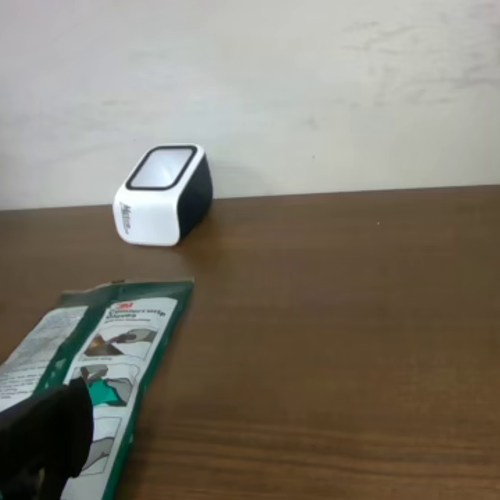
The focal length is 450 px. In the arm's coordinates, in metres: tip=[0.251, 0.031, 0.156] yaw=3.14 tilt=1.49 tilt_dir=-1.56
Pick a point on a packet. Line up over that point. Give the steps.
Packet: at (97, 340)
Where the gripper would land: below the image
Offset right in the image ≈ -0.186 m
Offset up in the image ≈ 0.215 m
Image right, in the arm's axes = (cos(yaw), sin(yaw)) = (cos(3.14), sin(3.14)) = (-1.000, 0.002)
Image up, in the arm's axes = (-sin(yaw), cos(yaw)) = (-0.002, -1.000)
Move = offset right × image right + offset up × image up = -0.186 × (-1.000, 0.002) + 0.215 × (-0.002, -1.000) = (0.186, -0.215) m
Goal = tip + move = (0.251, 0.031) + (0.186, -0.215) = (0.437, -0.184) m
Length of the move = √(0.186² + (-0.215)²) = 0.284 m
Already lined up (within 0.02 m)? 0.284 ≥ 0.02, so no
